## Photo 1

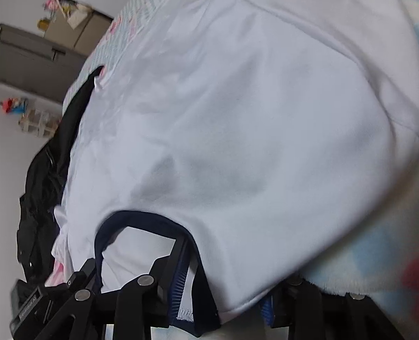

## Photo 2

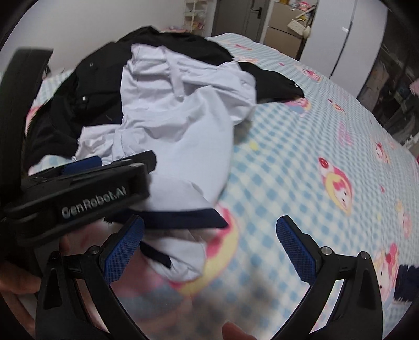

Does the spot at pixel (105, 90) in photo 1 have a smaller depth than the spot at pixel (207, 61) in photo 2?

No

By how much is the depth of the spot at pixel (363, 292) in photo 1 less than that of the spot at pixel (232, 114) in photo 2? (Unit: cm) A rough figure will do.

18

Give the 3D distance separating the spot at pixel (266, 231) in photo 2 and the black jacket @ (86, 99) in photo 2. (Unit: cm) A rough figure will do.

33

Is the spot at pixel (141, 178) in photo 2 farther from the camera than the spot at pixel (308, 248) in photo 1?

Yes

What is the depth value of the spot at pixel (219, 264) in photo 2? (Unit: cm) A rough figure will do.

15

